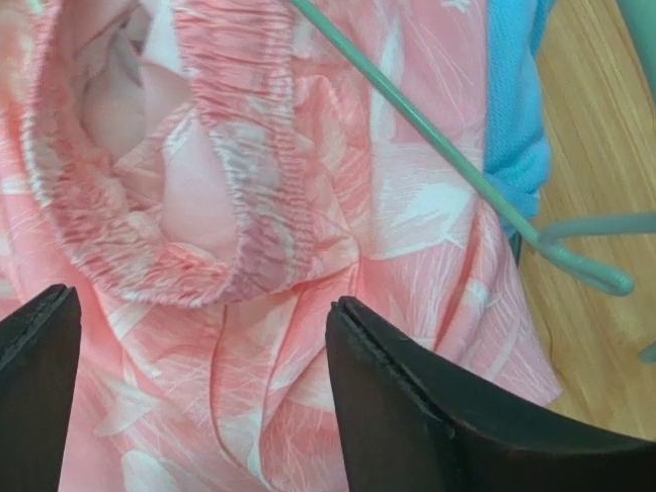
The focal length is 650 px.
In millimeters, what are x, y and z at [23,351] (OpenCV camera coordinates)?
(-48, 17, 97)

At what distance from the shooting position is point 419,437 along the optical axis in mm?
87

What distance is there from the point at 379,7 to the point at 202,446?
15.0 centimetres

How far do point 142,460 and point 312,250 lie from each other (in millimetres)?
95

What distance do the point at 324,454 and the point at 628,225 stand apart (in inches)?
9.78

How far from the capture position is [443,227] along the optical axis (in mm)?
196

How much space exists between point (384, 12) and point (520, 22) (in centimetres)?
7.5

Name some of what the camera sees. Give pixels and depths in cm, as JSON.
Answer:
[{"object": "shorts", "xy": [238, 386], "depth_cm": 19.7}]

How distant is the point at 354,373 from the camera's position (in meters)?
0.121

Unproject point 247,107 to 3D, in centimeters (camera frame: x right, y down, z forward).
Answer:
(-2.5, -4.1, 19.4)

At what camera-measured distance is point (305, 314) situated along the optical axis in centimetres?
20.0

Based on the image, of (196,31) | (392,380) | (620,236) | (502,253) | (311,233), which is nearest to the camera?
(392,380)

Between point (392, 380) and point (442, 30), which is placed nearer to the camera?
point (392, 380)

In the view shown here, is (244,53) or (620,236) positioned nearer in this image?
(244,53)

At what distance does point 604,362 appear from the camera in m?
0.372

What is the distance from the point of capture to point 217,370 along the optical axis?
19.9cm

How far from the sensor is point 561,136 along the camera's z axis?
1.223 feet

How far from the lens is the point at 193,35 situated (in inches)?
6.84
